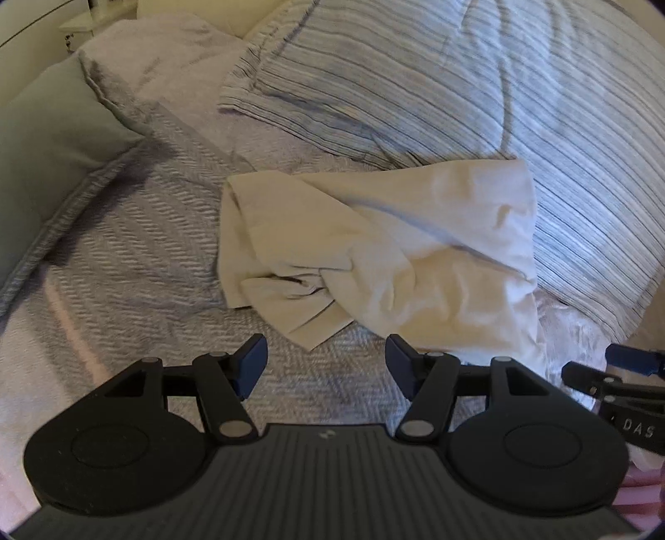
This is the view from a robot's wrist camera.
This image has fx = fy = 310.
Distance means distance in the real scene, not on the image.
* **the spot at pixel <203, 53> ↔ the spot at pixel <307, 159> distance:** 308 millimetres.
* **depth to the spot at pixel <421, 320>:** 291 millimetres.
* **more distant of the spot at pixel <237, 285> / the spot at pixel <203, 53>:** The spot at pixel <203, 53>.
